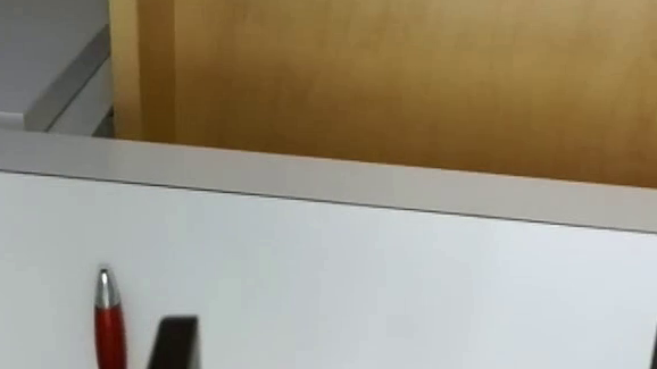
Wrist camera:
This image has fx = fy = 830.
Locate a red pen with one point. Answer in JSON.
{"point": [109, 335]}
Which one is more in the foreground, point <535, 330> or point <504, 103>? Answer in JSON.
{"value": "point <535, 330>"}
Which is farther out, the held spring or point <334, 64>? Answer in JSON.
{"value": null}
